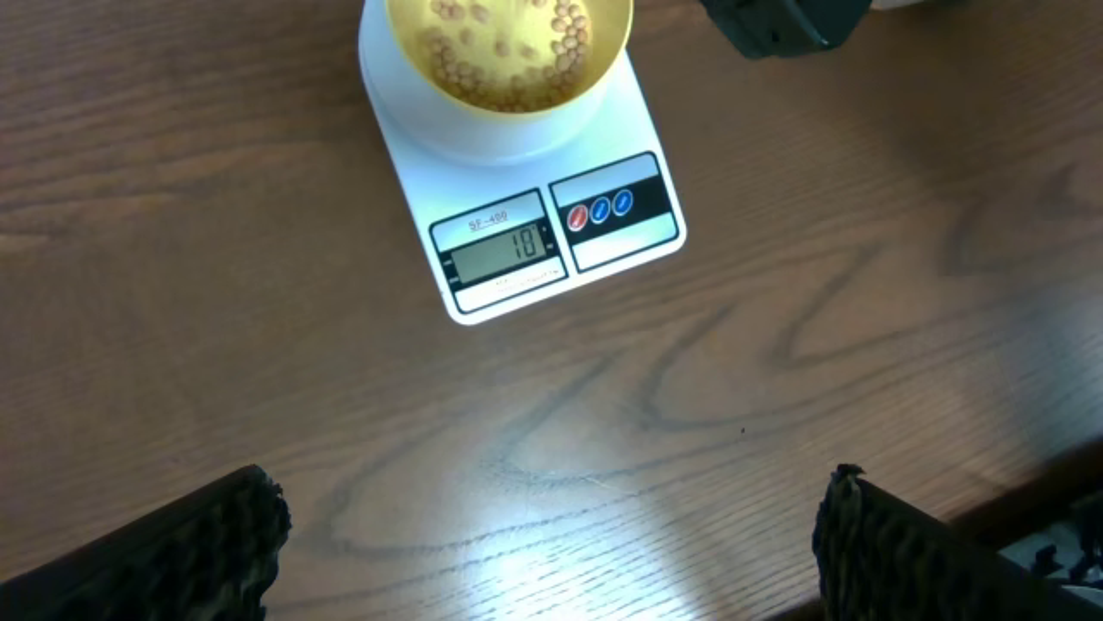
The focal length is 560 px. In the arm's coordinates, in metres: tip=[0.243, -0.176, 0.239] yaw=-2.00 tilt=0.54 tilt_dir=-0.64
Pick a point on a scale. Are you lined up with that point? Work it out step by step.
Scale: at (542, 197)
Spot straight below the gripper: (500, 396)
Error right in the picture: about 0.021 m
Error up in the picture: about 0.117 m
Picture right, in the arm's axes = (cos(yaw), sin(yaw)) = (cos(-2.00), sin(-2.00)) = (-0.416, -0.909)
Picture up, in the arm's axes = (-sin(yaw), cos(yaw)) = (0.909, -0.416)
Move = error right * picture right + error up * picture up = 0.021 * (-0.416, -0.909) + 0.117 * (0.909, -0.416) = (0.098, -0.068) m
Goal = tip + move = (0.243, -0.176) + (0.098, -0.068) = (0.341, -0.244) m
Length of the move = sqrt(0.098^2 + (-0.068)^2) = 0.119 m
Lined up (within 0.02 m)? 0.119 >= 0.02, so no
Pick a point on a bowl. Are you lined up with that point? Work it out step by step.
Bowl: at (510, 54)
Spot straight below the gripper: (500, 396)
Error right in the picture: about 0.000 m
Error up in the picture: about 0.189 m
Picture right, in the arm's axes = (cos(yaw), sin(yaw)) = (cos(-2.00), sin(-2.00)) = (-0.416, -0.909)
Picture up, in the arm's axes = (-sin(yaw), cos(yaw)) = (0.909, -0.416)
Move = error right * picture right + error up * picture up = 0.000 * (-0.416, -0.909) + 0.189 * (0.909, -0.416) = (0.172, -0.079) m
Goal = tip + move = (0.243, -0.176) + (0.172, -0.079) = (0.415, -0.255) m
Length of the move = sqrt(0.172^2 + (-0.079)^2) = 0.189 m
Lined up (within 0.02 m)? 0.189 >= 0.02, so no
